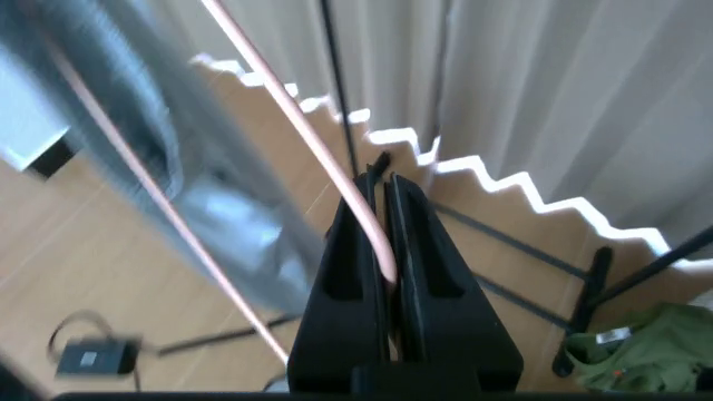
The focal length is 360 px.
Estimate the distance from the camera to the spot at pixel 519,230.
41.9 inches.

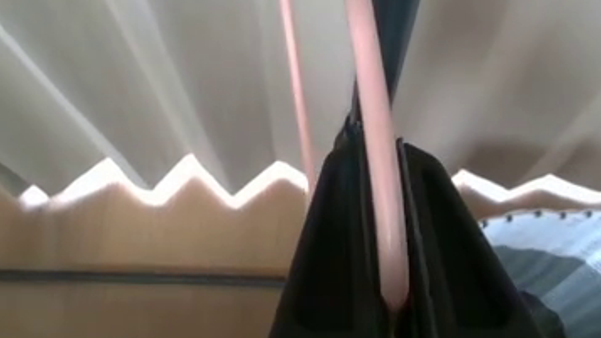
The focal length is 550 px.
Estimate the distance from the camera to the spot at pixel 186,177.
41.9 inches.

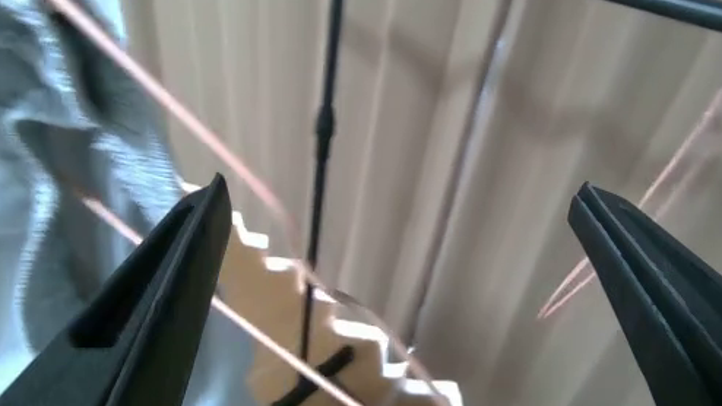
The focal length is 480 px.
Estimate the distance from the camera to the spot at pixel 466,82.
31.5 inches.

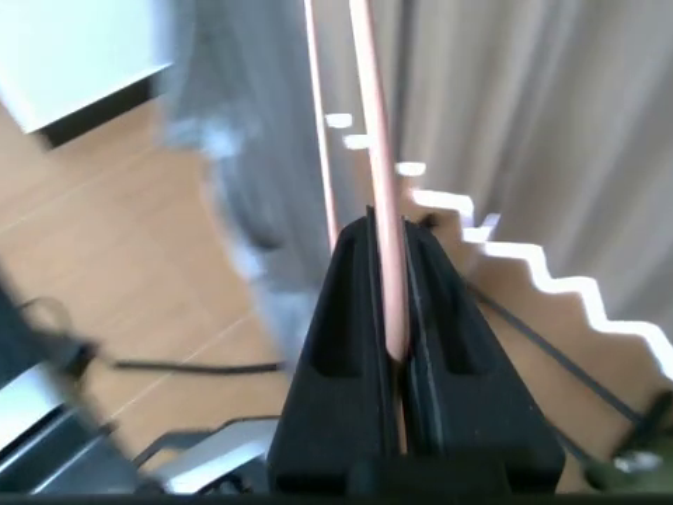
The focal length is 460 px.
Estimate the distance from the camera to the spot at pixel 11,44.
57.5 inches.

